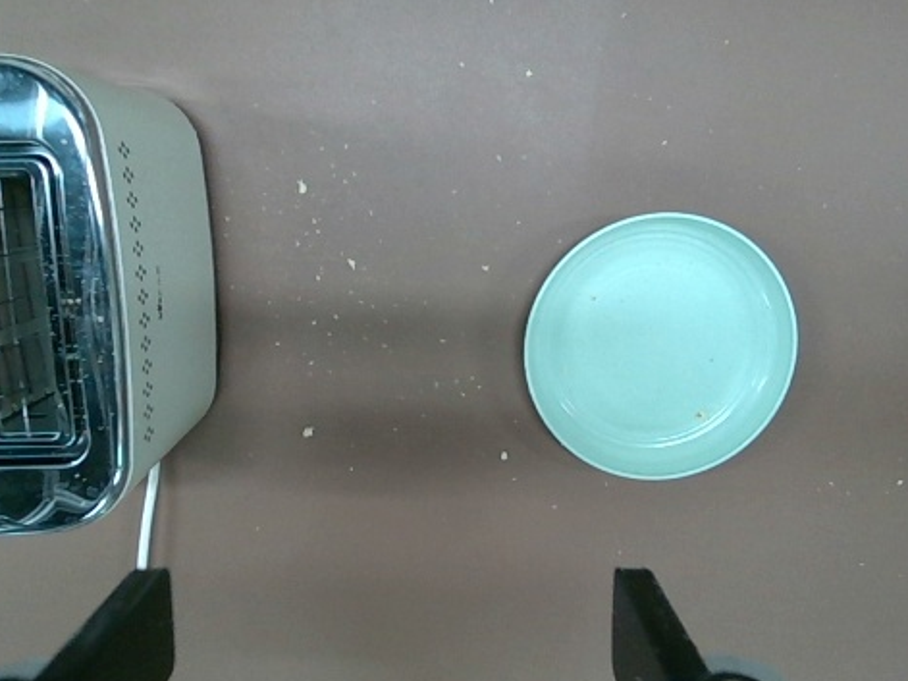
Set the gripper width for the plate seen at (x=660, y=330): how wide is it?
7.8 in
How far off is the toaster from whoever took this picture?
14.2 in
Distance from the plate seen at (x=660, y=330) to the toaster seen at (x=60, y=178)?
15.9 in
